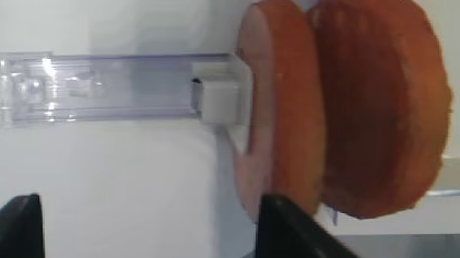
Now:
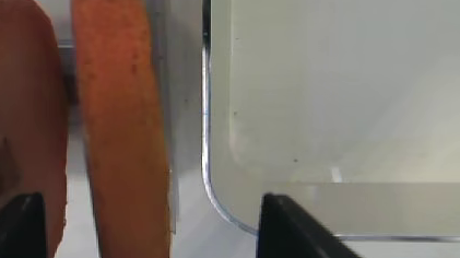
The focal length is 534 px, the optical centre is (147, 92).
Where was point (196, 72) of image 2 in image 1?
hidden
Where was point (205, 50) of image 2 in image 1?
hidden
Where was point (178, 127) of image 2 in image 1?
hidden
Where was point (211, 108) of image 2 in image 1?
hidden
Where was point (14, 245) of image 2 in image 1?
on the gripper
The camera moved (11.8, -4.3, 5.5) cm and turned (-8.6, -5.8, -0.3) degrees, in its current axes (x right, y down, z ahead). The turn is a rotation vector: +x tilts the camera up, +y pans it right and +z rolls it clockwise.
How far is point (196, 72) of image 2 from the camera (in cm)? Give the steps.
Match in image 1: hidden, so can't triangulate
Estimated depth ≈ 20.6 cm
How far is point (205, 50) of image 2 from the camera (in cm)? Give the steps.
Match in image 1: hidden, so can't triangulate
Estimated depth ≈ 18.7 cm
